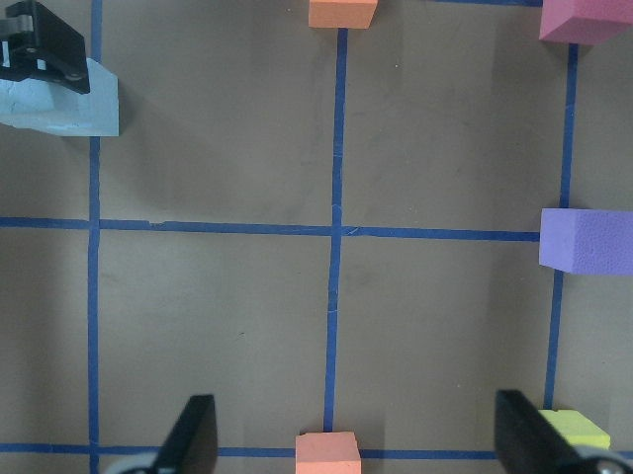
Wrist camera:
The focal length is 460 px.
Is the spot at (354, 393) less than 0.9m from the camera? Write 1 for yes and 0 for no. 1
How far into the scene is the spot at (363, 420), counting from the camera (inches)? Approx. 19.3in
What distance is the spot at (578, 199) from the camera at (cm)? Approx. 47.9cm
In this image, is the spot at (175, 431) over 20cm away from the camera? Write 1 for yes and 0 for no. 0
